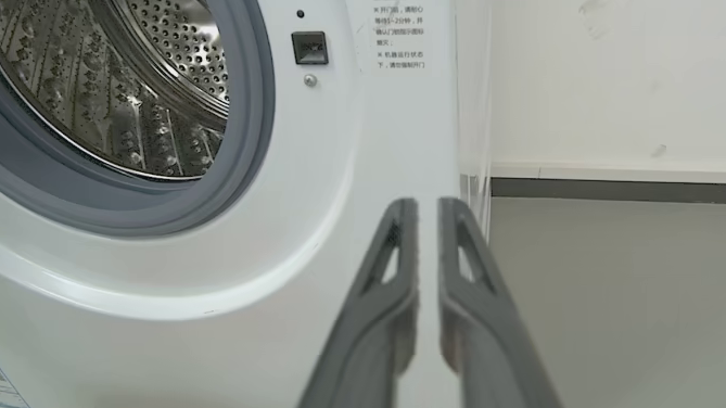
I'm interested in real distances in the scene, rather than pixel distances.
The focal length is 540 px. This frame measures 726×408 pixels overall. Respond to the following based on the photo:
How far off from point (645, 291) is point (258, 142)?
25.62 inches

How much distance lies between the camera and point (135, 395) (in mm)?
618

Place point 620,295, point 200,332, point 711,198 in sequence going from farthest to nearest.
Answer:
point 711,198
point 620,295
point 200,332

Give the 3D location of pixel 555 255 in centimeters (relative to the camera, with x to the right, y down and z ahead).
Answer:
(32.3, 8.7, 87.9)

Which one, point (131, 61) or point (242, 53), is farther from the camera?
point (131, 61)

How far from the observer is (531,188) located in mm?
1016

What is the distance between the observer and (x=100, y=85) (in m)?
0.787

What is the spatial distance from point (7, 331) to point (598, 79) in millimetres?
893

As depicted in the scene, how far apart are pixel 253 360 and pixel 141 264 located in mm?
138

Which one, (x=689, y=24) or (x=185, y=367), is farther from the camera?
(x=689, y=24)

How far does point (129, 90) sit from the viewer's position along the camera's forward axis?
0.824 meters

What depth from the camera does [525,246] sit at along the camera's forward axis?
0.910m

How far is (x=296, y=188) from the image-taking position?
426 mm

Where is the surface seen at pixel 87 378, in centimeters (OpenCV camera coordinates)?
(-30.1, 19.1, 62.3)

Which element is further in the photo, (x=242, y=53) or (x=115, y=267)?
(x=115, y=267)

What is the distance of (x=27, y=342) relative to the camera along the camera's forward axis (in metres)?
0.610

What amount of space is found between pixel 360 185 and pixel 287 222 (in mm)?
93

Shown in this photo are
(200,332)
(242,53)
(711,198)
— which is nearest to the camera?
(242,53)

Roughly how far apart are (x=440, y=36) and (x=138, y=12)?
664mm

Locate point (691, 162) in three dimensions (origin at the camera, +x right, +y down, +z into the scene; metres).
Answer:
(0.586, -0.074, 0.896)

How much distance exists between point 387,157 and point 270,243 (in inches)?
5.99

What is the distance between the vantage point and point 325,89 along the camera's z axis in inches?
14.63

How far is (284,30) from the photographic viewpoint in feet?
1.170
